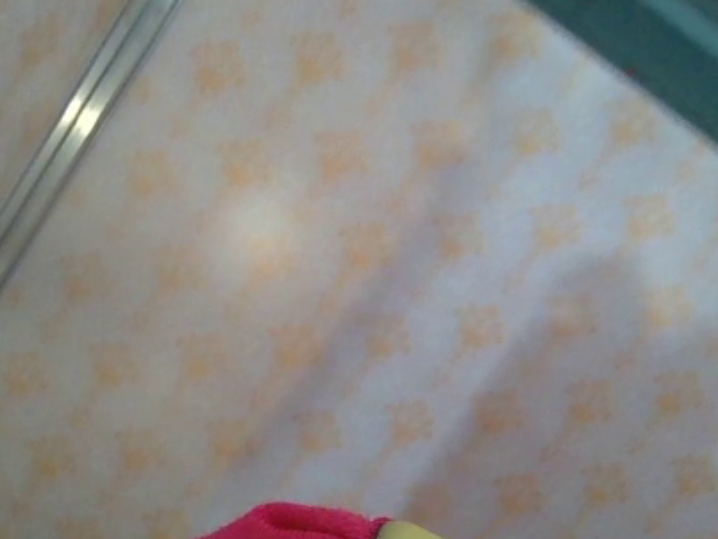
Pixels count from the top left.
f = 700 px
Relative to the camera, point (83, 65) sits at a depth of 62.3 centimetres.
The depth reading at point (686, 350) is 71.0 centimetres.
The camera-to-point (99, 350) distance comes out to 70.4 centimetres.
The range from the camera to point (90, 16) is 58.5 centimetres.
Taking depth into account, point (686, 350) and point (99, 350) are 59.6 centimetres apart.
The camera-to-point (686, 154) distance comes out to 68.3 centimetres.
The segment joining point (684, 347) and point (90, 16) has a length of 63.5 centimetres.
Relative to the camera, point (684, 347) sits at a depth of 70.9 centimetres.
